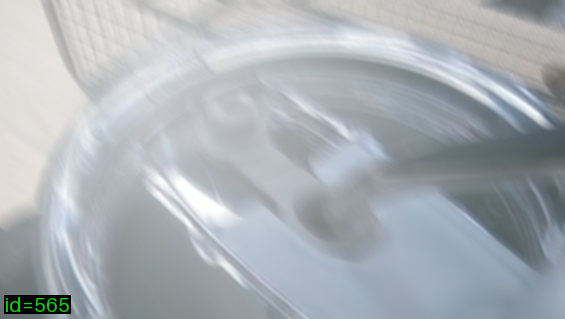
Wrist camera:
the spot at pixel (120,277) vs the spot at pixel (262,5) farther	The spot at pixel (262,5)
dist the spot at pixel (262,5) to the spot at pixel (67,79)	186 mm
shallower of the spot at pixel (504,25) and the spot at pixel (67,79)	The spot at pixel (67,79)
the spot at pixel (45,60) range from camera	382 mm
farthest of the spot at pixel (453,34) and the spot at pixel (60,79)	The spot at pixel (453,34)
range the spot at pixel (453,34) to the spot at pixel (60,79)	325 mm
